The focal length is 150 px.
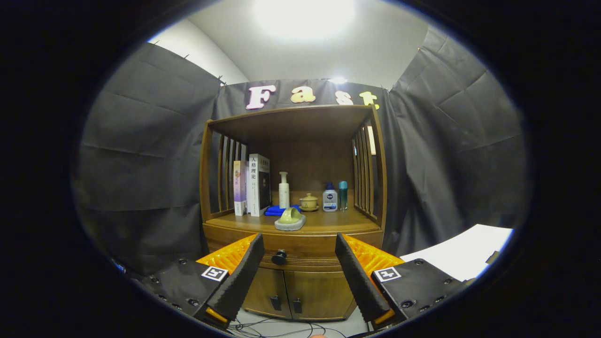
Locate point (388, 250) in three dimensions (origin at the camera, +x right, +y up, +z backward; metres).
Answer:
(0.689, -0.717, -0.995)

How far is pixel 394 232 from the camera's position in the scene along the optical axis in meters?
1.026

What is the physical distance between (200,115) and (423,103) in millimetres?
1853

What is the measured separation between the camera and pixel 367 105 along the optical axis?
1.245 ft

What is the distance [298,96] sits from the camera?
1549 millimetres

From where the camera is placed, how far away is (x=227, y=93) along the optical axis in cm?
124.6

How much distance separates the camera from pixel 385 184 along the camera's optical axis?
0.341 metres

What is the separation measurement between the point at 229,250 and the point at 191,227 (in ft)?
3.264

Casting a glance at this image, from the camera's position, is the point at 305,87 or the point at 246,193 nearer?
the point at 246,193

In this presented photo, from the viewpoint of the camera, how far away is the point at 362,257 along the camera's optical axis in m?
0.097

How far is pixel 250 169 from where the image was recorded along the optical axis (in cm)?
54.4

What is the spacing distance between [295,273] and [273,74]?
3.524m

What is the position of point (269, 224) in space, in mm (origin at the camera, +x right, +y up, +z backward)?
(-109, -173, -443)

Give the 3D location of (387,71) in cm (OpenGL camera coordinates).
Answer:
(147.4, 212.3, -181.5)

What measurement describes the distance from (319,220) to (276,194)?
310mm

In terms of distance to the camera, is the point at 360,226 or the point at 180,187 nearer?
the point at 360,226

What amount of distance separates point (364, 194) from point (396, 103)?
4.752 ft

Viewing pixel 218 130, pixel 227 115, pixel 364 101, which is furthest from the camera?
pixel 364 101

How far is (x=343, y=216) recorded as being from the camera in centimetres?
52.0

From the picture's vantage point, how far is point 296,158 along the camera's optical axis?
0.732 meters

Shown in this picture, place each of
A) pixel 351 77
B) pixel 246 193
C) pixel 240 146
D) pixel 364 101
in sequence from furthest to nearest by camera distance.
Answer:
pixel 351 77 → pixel 364 101 → pixel 240 146 → pixel 246 193

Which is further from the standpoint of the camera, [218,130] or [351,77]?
[351,77]

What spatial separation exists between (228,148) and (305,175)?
0.373m
